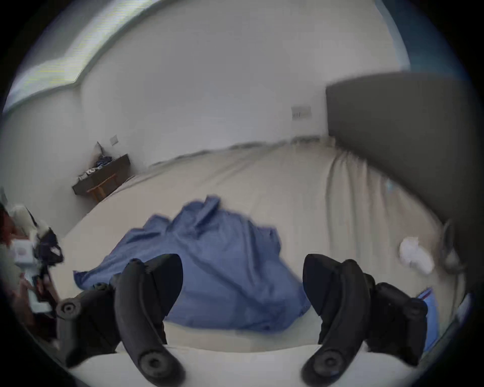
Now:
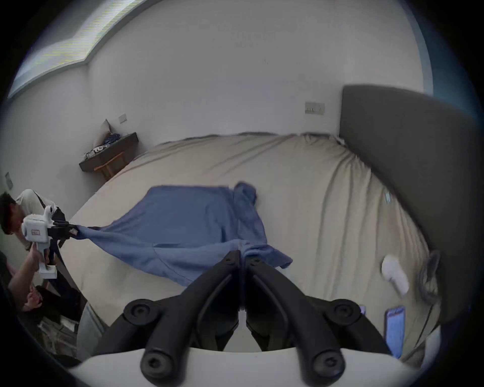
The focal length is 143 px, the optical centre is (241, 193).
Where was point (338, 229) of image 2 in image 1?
[346, 224]
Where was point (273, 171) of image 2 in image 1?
[267, 177]
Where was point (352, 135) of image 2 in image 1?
[342, 131]
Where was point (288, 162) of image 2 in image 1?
[282, 166]
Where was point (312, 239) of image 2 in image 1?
[320, 239]
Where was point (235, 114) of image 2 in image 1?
[223, 127]
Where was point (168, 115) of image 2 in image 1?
[157, 134]
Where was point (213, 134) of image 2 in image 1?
[204, 150]
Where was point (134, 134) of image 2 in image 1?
[126, 155]
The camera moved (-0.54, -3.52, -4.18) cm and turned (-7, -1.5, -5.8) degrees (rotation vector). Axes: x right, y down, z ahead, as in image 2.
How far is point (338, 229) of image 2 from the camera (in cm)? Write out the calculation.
Same point in image 1: (346, 224)
Lens distortion: too large to triangulate
Depth by eye ≈ 36.6 cm
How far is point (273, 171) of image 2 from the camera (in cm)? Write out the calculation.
Same point in image 1: (267, 177)
Lens distortion: small
With the camera's turn undone = (267, 177) rotated by (7, 1.5, 5.8) degrees = (274, 162)
Disparity in y = 162 - 171 = -9 px, too small to triangulate
Depth by eye ≈ 67.2 cm
